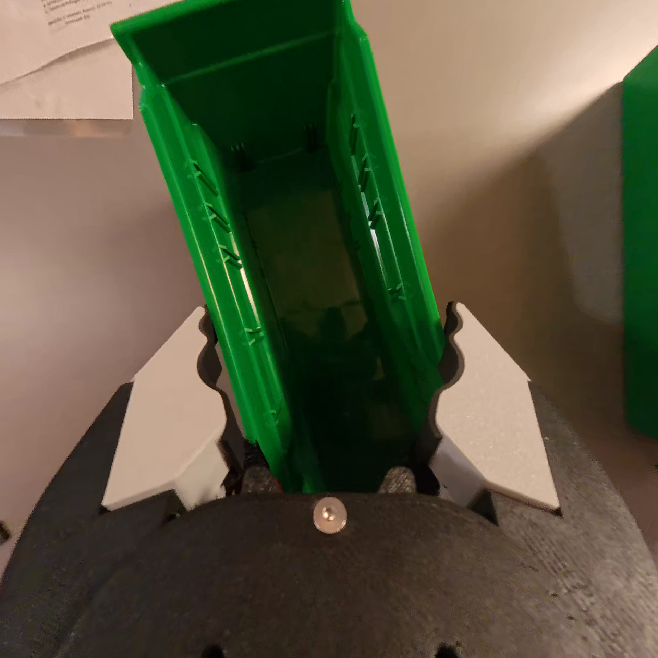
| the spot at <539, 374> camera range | 220 mm. |
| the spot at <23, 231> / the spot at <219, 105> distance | 213 mm. |
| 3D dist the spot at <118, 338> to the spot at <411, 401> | 241 mm. |
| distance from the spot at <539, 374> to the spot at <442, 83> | 239 mm. |
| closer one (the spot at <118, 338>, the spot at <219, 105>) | The spot at <219, 105>. |
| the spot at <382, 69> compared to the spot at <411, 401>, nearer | The spot at <411, 401>. |
